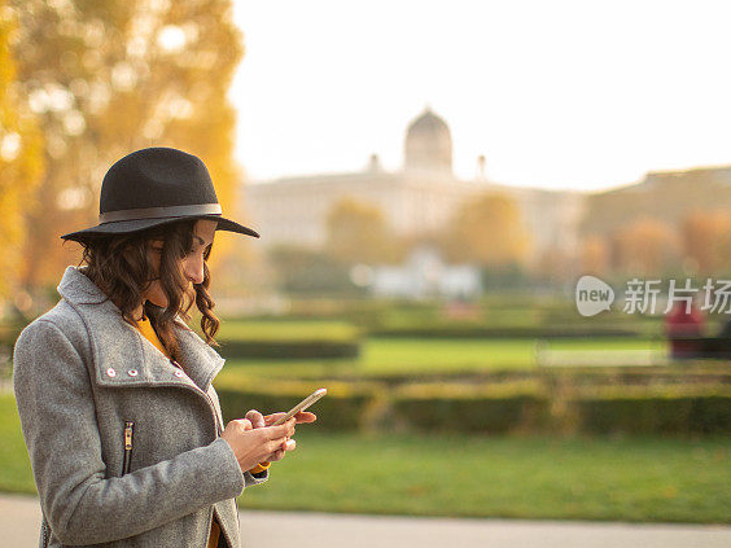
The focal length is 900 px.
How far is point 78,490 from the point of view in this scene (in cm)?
147

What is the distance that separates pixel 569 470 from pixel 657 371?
3798mm

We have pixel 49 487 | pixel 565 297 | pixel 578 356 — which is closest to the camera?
pixel 49 487

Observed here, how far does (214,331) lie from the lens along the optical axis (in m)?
1.99

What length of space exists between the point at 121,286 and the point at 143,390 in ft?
0.66

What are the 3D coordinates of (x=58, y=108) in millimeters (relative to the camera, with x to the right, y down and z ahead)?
(-7301, -3949, 21362)

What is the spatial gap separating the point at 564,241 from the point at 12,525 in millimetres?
71074

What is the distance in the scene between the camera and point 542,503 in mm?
5529

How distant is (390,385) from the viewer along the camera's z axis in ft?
33.8

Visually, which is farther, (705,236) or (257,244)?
(257,244)

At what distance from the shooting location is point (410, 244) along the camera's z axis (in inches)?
2482

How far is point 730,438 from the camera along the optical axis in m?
7.92

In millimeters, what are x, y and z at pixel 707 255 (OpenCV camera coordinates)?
(10050, -528, 26745)

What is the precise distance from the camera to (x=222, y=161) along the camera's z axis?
66.0 feet

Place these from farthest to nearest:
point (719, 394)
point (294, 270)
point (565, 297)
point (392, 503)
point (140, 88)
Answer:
point (294, 270)
point (565, 297)
point (140, 88)
point (719, 394)
point (392, 503)

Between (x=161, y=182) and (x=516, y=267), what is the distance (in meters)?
60.2

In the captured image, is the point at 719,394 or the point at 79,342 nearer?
the point at 79,342

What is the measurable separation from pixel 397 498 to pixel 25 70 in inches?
692

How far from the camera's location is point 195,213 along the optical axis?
5.36 ft

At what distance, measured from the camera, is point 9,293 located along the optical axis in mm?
10667

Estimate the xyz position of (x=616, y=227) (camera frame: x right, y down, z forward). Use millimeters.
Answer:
(14332, -2657, 51864)

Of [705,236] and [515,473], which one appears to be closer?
[515,473]

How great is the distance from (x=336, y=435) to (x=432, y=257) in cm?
5579
